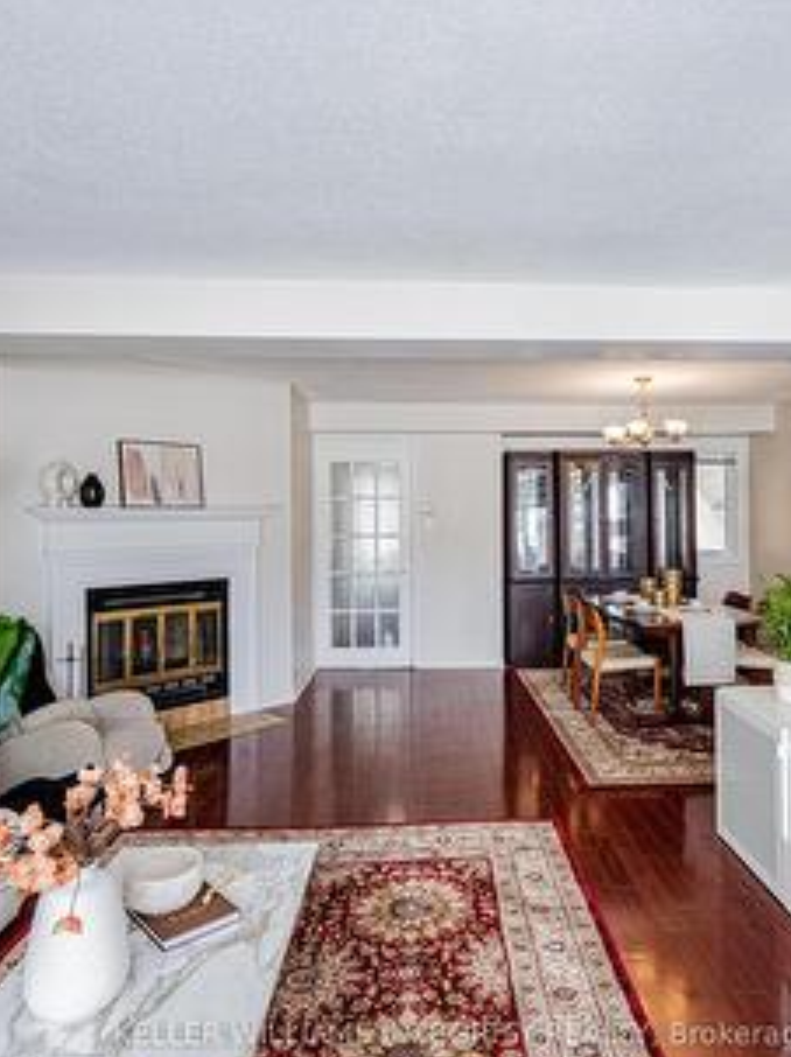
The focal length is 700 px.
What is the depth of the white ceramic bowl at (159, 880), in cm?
185.4
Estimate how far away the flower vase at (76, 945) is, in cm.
145.5
